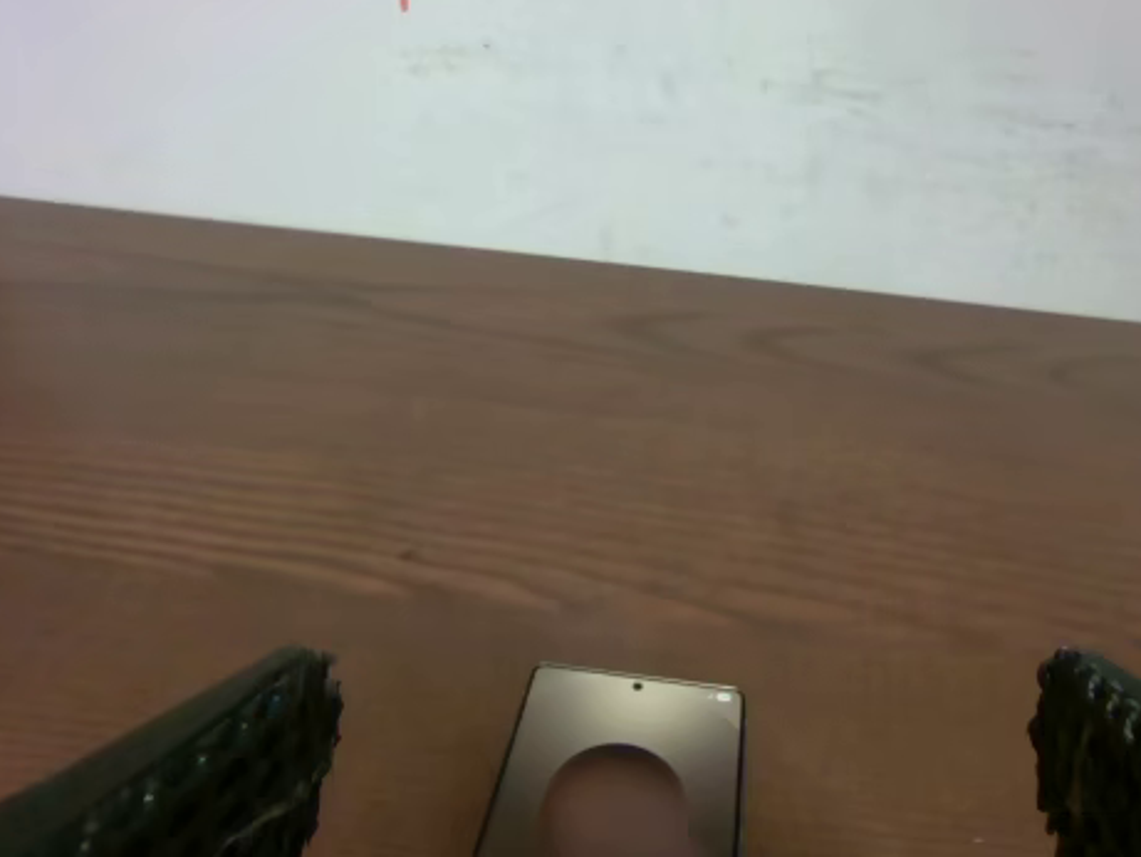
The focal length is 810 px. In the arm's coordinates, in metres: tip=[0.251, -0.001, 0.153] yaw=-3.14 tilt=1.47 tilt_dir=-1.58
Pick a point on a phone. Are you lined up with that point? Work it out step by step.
Phone: at (620, 783)
Going straight down, the gripper lands: below the picture
Offset right in the picture ≈ -0.005 m
Offset up in the picture ≈ 0.093 m
Picture right, in the arm's axes = (cos(yaw), sin(yaw)) = (cos(-3.14), sin(-3.14)) = (-1.000, -0.002)
Picture up, in the arm's axes = (-sin(yaw), cos(yaw)) = (0.002, -1.000)
Move = offset right × picture right + offset up × picture up = -0.005 × (-1.000, -0.002) + 0.093 × (0.002, -1.000) = (0.005, -0.093) m
Goal = tip + move = (0.251, -0.001) + (0.005, -0.093) = (0.256, -0.094) m
Distance to move = √(0.005² + (-0.093)²) = 0.093 m
Lined up (within 0.02 m)? 0.093 ≥ 0.02, so no
